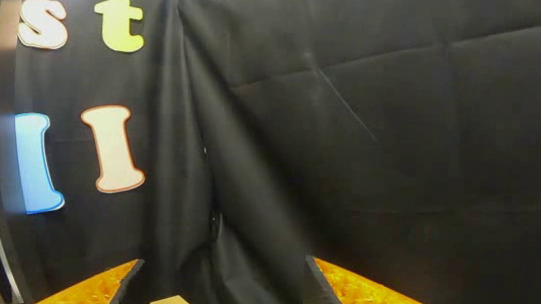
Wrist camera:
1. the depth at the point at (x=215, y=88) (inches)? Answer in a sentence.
From the lens, the point at (x=215, y=88) is about 43.4 inches away.
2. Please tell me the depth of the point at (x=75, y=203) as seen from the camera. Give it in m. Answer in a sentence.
From where the picture was taken, the point at (x=75, y=203) is about 0.800 meters away.
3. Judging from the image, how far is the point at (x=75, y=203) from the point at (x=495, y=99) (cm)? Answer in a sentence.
The point at (x=495, y=99) lies at a distance from the point at (x=75, y=203) of about 109.0 centimeters.
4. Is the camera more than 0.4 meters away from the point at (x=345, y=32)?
Yes
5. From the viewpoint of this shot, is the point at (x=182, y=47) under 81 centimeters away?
No
